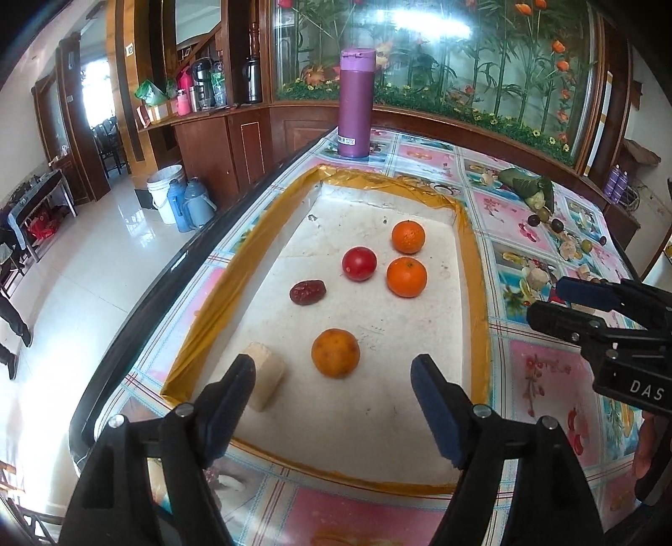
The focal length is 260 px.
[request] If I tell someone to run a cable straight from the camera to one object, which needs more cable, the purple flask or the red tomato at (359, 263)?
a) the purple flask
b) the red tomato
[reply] a) the purple flask
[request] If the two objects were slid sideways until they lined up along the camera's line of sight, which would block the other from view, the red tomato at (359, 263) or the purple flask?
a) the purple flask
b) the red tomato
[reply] b) the red tomato
